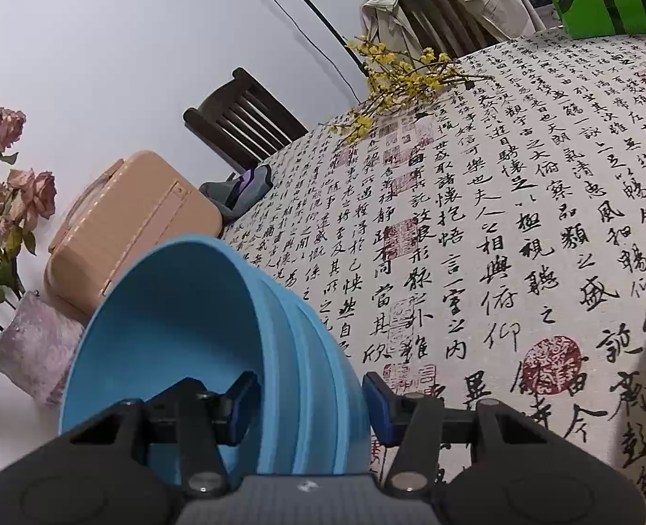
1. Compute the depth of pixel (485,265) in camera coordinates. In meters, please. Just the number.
0.262
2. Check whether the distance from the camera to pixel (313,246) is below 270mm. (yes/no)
no
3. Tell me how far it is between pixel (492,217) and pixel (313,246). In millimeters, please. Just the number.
228
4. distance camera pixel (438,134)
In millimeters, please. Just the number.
439
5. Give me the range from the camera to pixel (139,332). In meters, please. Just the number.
0.166
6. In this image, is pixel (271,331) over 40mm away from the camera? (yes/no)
yes
